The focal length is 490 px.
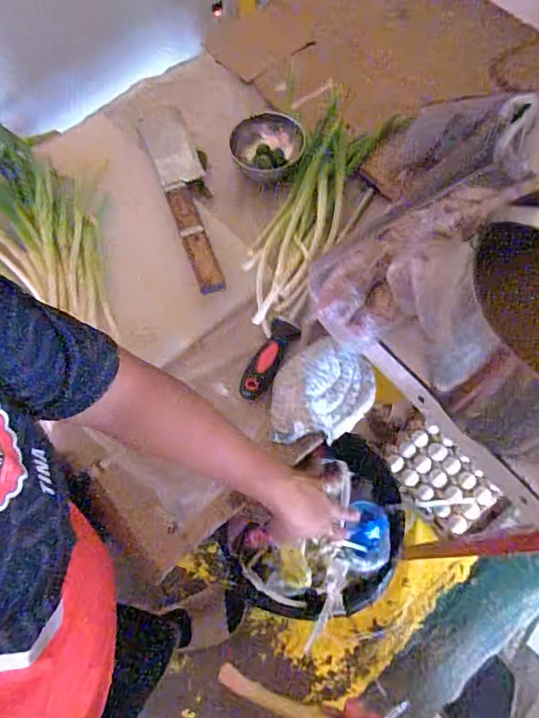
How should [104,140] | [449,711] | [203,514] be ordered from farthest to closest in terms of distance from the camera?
1. [449,711]
2. [104,140]
3. [203,514]

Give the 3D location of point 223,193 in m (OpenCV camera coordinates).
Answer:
(-0.073, -0.260, 0.763)

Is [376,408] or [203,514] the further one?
[376,408]

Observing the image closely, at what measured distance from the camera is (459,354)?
51.7 cm

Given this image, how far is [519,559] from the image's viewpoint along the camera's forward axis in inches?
48.91

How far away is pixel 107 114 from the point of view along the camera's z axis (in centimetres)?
83.2

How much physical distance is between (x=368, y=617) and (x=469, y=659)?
0.869ft

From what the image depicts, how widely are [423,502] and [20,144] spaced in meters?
1.09

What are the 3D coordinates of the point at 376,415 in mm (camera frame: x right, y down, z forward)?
(281, 148, 1277)

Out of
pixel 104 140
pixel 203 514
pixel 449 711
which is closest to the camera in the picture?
pixel 203 514

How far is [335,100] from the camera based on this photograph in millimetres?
841

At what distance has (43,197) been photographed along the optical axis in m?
0.74

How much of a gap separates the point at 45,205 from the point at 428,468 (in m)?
1.00

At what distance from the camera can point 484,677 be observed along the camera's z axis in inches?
46.27

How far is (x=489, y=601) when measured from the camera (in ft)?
3.94

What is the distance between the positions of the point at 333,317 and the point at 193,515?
0.921 feet

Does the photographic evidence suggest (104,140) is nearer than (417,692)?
Yes

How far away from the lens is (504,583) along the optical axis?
4.003 ft

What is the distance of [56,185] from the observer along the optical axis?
74.8 cm

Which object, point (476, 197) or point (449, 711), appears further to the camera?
point (449, 711)

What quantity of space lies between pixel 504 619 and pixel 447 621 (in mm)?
133

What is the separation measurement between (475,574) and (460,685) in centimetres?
25.9

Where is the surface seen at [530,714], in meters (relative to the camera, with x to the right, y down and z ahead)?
(0.611, 0.832, 1.137)
